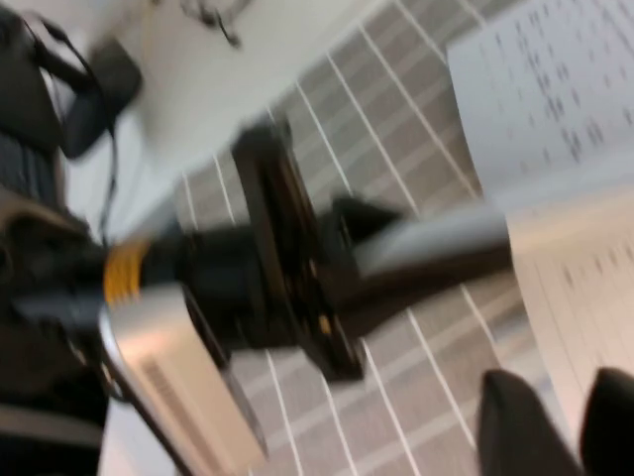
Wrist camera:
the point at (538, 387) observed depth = 33 centimeters.
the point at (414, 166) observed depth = 46 centimeters.
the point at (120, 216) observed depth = 75 centimeters.
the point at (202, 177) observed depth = 65 centimeters.
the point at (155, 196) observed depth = 71 centimeters.
